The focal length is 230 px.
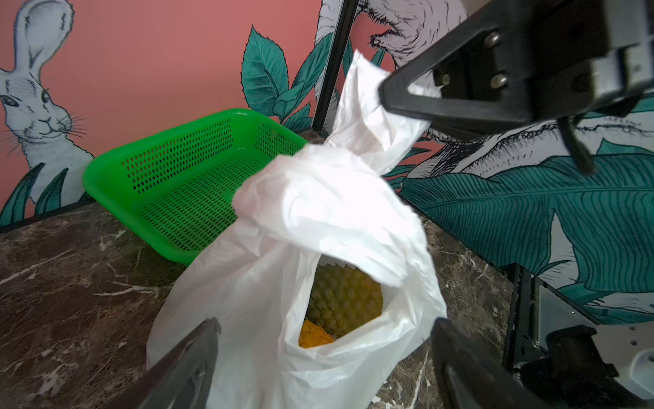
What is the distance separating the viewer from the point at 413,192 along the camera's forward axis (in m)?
0.737

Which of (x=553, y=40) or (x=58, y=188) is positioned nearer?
(x=553, y=40)

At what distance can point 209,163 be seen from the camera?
54.9cm

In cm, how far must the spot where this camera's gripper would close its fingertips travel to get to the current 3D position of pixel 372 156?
8.4

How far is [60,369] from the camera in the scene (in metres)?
0.270

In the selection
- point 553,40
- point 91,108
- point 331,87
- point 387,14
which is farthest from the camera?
point 331,87

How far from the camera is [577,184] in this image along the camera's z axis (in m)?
0.486

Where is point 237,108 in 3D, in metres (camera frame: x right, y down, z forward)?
(-0.211, -0.211, 0.578)

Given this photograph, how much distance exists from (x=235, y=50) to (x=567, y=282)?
0.944m

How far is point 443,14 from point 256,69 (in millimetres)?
458

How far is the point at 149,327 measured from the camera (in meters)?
0.319

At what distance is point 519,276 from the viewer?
1.932ft

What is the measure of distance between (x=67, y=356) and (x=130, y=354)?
0.215 ft

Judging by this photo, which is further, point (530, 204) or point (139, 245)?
point (530, 204)

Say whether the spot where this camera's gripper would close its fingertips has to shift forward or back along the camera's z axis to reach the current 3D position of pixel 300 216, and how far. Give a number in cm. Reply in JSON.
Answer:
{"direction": "back", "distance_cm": 3.0}

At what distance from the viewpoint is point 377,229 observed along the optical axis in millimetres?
75

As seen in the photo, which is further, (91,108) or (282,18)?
(282,18)

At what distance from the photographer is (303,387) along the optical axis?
15.0 cm

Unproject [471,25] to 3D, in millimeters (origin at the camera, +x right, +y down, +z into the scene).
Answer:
(82, -88, 125)

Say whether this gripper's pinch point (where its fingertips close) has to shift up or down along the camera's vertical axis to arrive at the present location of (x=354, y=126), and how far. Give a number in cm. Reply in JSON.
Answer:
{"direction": "up", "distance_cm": 9.0}

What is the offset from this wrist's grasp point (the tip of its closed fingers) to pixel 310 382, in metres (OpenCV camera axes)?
(-0.007, 0.062, 0.054)

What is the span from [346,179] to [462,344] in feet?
0.211

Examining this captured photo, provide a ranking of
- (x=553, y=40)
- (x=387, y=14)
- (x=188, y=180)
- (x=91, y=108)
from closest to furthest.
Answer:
1. (x=553, y=40)
2. (x=91, y=108)
3. (x=188, y=180)
4. (x=387, y=14)

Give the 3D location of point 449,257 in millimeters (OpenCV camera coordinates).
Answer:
(317, 138, 567)

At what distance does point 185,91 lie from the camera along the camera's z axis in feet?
1.562

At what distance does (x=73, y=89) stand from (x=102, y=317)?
1.056 feet

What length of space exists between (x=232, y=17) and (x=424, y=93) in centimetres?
50.2
